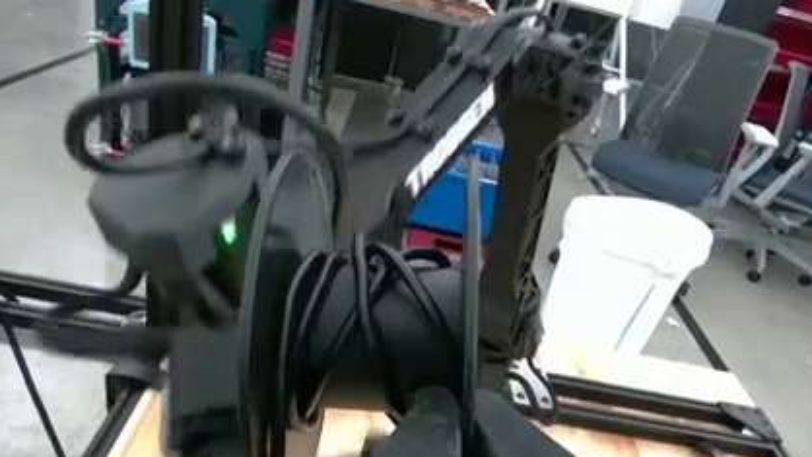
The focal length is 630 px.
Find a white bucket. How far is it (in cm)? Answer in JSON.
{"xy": [636, 244], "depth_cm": 178.6}
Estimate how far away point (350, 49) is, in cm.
346.0
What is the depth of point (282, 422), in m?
0.118
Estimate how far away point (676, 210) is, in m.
2.003
